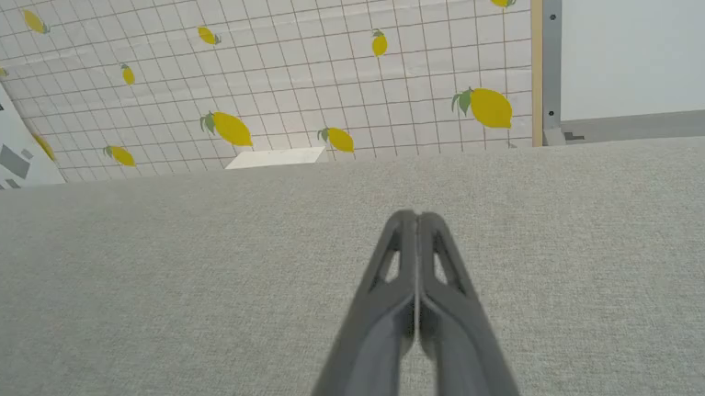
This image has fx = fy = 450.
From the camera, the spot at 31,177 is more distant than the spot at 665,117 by 380 millimeters.
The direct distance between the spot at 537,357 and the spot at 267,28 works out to 845 millimeters.
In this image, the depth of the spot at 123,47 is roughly 1022 millimeters.
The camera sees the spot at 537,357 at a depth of 223 millimeters.
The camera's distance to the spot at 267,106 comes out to 1014 millimeters.
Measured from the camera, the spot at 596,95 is 976 millimeters away.
